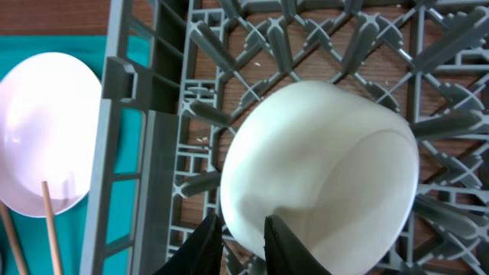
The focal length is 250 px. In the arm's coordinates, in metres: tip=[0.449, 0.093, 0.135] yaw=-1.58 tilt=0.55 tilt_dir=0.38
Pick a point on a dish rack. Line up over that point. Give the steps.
Dish rack: at (433, 58)
Spot straight below the gripper: (251, 215)
Error right in the image ≈ 0.115 m
Error up in the image ≈ 0.096 m
Image right, in the arm's axes = (cos(yaw), sin(yaw)) = (cos(-1.58), sin(-1.58)) = (-0.009, -1.000)
Image up, in the arm's axes = (-sin(yaw), cos(yaw)) = (1.000, -0.009)
Move = error right × image right + error up × image up = 0.115 × (-0.009, -1.000) + 0.096 × (1.000, -0.009) = (0.095, -0.116) m
Goal = tip + move = (0.449, 0.093) + (0.095, -0.116) = (0.544, -0.023) m
Distance to move = √(0.095² + (-0.116)²) = 0.150 m
Lined up already (within 0.02 m)? 0.150 ≥ 0.02, so no
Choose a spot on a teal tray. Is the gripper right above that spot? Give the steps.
Teal tray: at (19, 46)
Spot straight below the gripper: (251, 215)
Error right in the image ≈ -0.335 m
Error up in the image ≈ 0.168 m
Image right, in the arm's axes = (cos(yaw), sin(yaw)) = (cos(-1.58), sin(-1.58)) = (-0.009, -1.000)
Image up, in the arm's axes = (-sin(yaw), cos(yaw)) = (1.000, -0.009)
Move = error right × image right + error up × image up = -0.335 × (-0.009, -1.000) + 0.168 × (1.000, -0.009) = (0.171, 0.333) m
Goal = tip + move = (0.449, 0.093) + (0.171, 0.333) = (0.620, 0.426) m
Distance to move = √(0.171² + 0.333²) = 0.374 m
Lined up (within 0.02 m)? 0.374 ≥ 0.02, so no
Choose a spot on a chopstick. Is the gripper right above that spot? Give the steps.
Chopstick: at (50, 215)
Spot straight below the gripper: (251, 215)
Error right in the image ≈ -0.232 m
Error up in the image ≈ -0.036 m
Image right, in the arm's axes = (cos(yaw), sin(yaw)) = (cos(-1.58), sin(-1.58)) = (-0.009, -1.000)
Image up, in the arm's axes = (-sin(yaw), cos(yaw)) = (1.000, -0.009)
Move = error right × image right + error up × image up = -0.232 × (-0.009, -1.000) + (-0.036) × (1.000, -0.009) = (-0.034, 0.232) m
Goal = tip + move = (0.449, 0.093) + (-0.034, 0.232) = (0.415, 0.325) m
Distance to move = √((-0.034)² + 0.232²) = 0.234 m
Lined up (within 0.02 m)? 0.234 ≥ 0.02, so no
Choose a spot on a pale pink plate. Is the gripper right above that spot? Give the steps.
Pale pink plate: at (50, 87)
Spot straight below the gripper: (251, 215)
Error right in the image ≈ -0.274 m
Error up in the image ≈ 0.108 m
Image right, in the arm's axes = (cos(yaw), sin(yaw)) = (cos(-1.58), sin(-1.58)) = (-0.009, -1.000)
Image up, in the arm's axes = (-sin(yaw), cos(yaw)) = (1.000, -0.009)
Move = error right × image right + error up × image up = -0.274 × (-0.009, -1.000) + 0.108 × (1.000, -0.009) = (0.110, 0.273) m
Goal = tip + move = (0.449, 0.093) + (0.110, 0.273) = (0.559, 0.366) m
Distance to move = √(0.110² + 0.273²) = 0.294 m
Lined up (within 0.02 m)? 0.294 ≥ 0.02, so no
